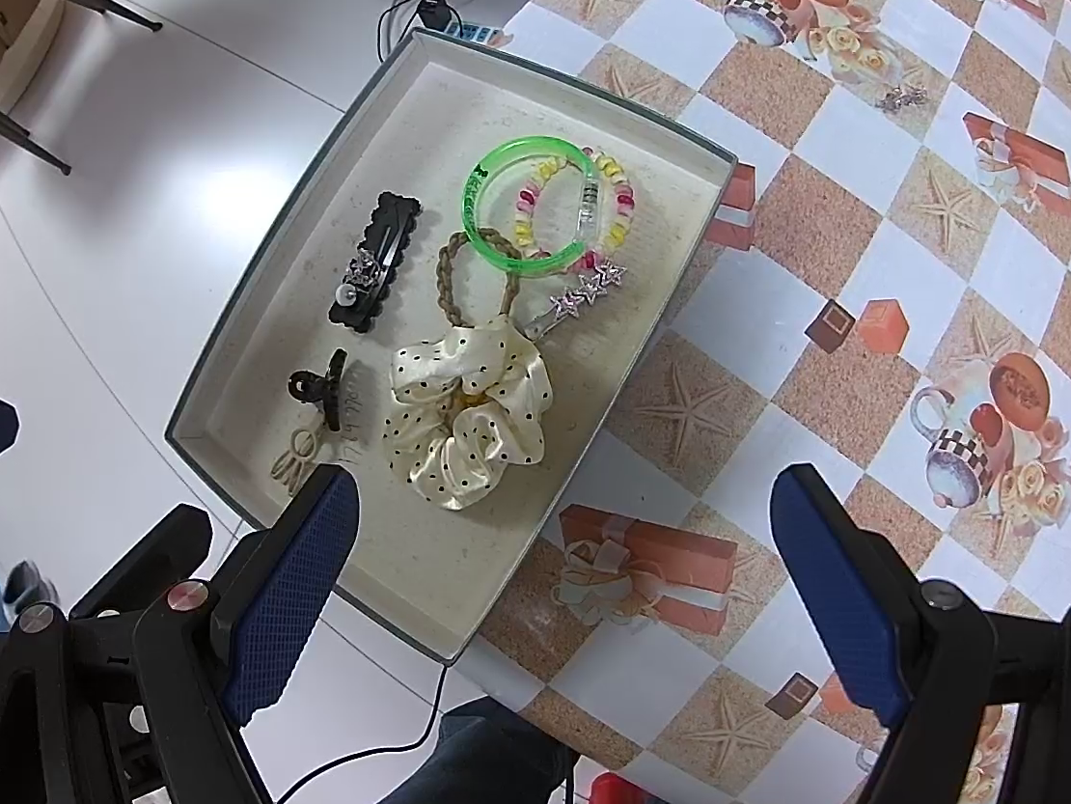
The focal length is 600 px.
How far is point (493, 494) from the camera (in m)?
0.293
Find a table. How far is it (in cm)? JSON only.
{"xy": [914, 139], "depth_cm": 31.2}
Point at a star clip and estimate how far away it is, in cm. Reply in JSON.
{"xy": [584, 294], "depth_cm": 30.7}
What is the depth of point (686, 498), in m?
0.290
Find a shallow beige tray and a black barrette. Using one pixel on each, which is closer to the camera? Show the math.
Shallow beige tray: pixel (422, 582), depth: about 28.7 cm
Black barrette: pixel (377, 259), depth: about 32.0 cm
Compare the depths: 28.7 < 32.0
Closer to the camera: shallow beige tray
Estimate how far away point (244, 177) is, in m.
1.020
